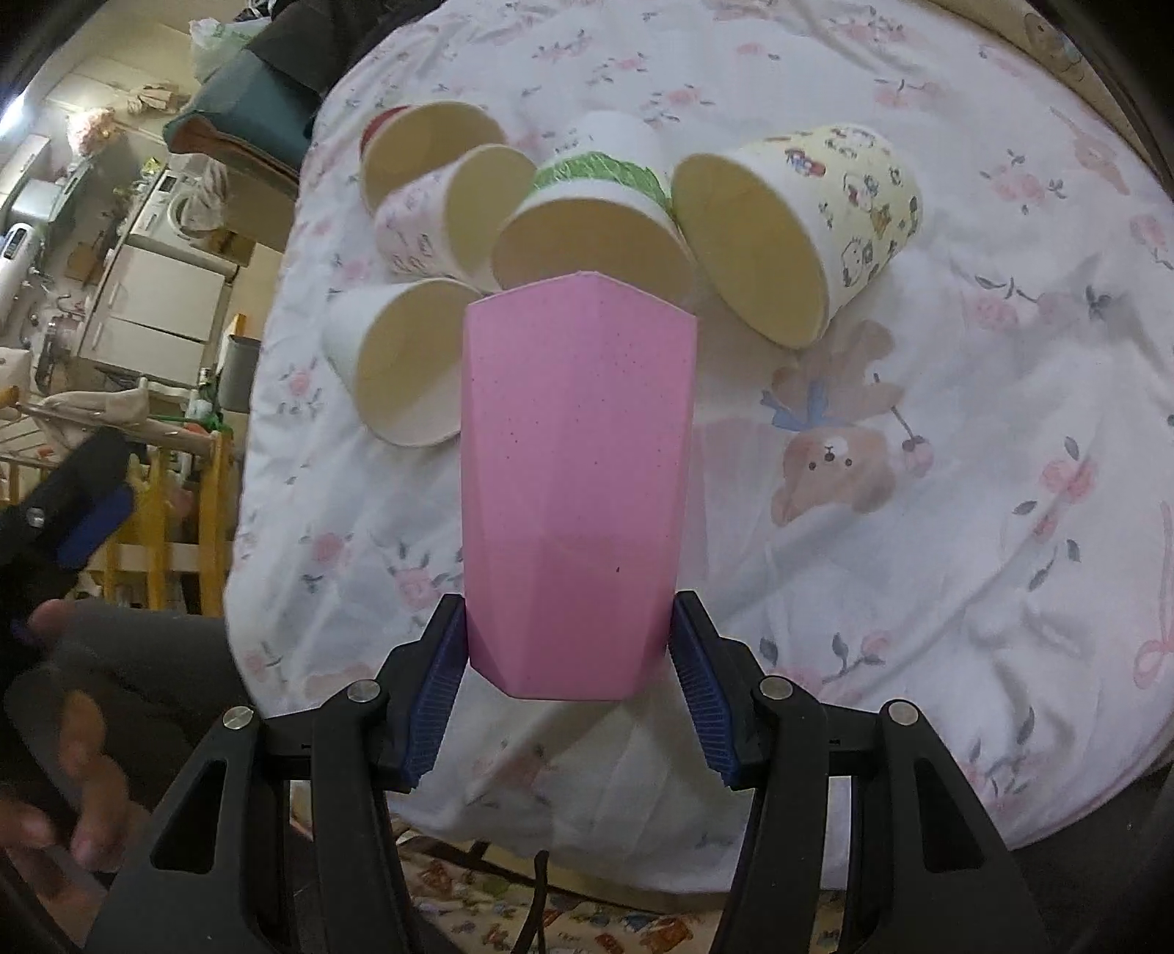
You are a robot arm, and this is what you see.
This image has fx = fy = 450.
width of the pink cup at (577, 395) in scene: 5.2 cm
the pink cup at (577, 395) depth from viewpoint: 9.3 cm
